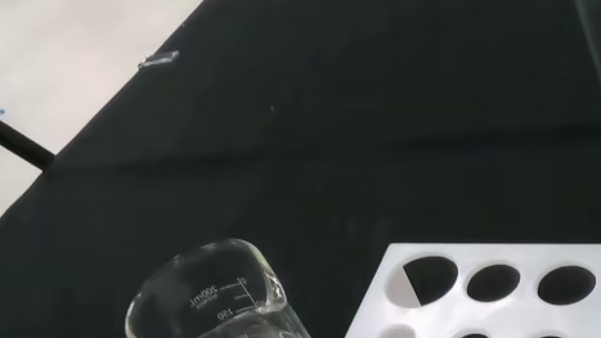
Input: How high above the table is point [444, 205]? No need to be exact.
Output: 0 millimeters.
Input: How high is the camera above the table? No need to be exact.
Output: 302 millimeters.
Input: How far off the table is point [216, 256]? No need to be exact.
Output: 90 millimeters.
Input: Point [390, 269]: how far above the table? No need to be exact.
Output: 87 millimeters.
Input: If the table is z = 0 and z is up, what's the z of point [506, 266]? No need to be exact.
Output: 82 millimeters.
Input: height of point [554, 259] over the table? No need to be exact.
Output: 88 millimeters.
